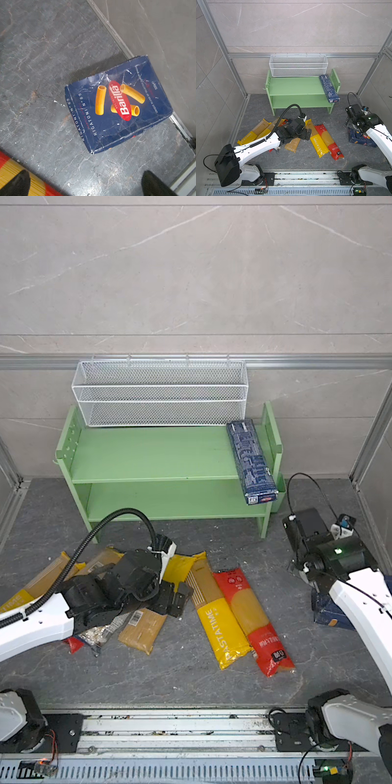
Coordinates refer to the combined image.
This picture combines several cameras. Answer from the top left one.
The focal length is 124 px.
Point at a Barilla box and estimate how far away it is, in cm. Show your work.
Location: (118, 105)
Edges: (74, 122), (160, 85)
Size in pixels = sqrt((160 - 74)^2 + (122 - 85)^2) = 94 px
Physical size ≈ 20.8 cm
Distance = focal length * physical size / size in pixels = 124 * 20.8 / 94 = 27.4 cm
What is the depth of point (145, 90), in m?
0.28
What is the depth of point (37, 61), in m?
0.33
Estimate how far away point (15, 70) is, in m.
0.32
